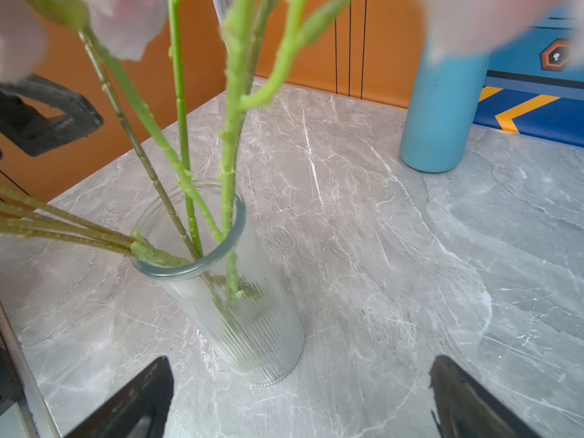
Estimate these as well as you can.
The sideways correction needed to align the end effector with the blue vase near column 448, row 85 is 19.4 cm right.
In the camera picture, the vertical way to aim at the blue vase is up.
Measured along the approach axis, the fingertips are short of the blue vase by 30.9 cm.
